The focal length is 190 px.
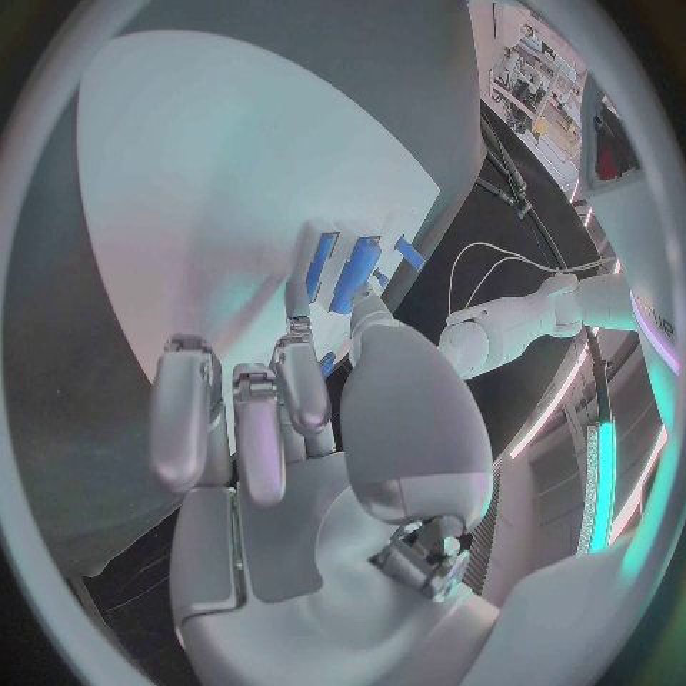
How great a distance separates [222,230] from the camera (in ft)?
0.24

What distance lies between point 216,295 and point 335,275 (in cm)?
9.2

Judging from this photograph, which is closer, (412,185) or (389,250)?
(412,185)

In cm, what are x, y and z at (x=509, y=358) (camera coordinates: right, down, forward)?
(31.8, 2.4, 26.8)

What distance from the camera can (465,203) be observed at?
0.53 m

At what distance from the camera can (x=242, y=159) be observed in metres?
0.06

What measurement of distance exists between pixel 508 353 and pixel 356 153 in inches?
14.31

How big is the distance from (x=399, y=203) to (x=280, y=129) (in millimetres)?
159

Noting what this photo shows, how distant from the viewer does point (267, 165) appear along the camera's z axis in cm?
6.9

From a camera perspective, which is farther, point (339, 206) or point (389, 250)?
point (389, 250)

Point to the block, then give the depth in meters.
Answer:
(359, 273), 0.150 meters

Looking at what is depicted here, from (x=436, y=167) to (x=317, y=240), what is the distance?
0.20m

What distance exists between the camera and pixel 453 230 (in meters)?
0.59

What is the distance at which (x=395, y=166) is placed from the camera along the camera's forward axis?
0.14 metres

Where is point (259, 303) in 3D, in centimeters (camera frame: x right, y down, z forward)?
(-5.3, -2.1, 12.6)

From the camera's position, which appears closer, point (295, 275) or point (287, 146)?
point (287, 146)

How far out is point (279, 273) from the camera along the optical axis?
12.3 cm

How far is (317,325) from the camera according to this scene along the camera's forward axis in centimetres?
22.9
